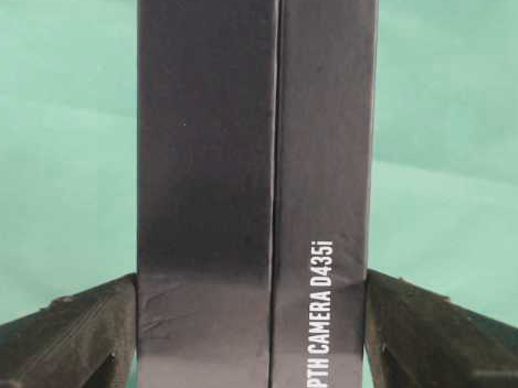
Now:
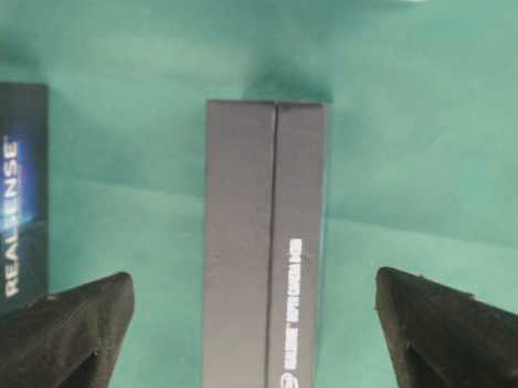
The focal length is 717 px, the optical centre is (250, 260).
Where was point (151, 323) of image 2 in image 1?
hidden
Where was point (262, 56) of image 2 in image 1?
hidden
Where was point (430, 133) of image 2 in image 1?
[423, 83]
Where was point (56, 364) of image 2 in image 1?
on the gripper
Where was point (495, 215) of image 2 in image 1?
[476, 153]
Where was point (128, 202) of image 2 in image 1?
hidden
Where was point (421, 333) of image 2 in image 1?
on the gripper
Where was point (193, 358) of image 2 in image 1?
hidden
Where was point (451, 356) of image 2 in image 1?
on the gripper
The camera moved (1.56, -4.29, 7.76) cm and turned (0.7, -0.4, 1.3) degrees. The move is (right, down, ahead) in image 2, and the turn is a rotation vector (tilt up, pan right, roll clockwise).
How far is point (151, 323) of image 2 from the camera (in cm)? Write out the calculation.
Match in image 1: hidden, so can't triangulate
Depth ≈ 42.7 cm
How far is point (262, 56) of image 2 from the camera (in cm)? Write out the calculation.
Match in image 1: hidden, so can't triangulate
Depth ≈ 38.6 cm
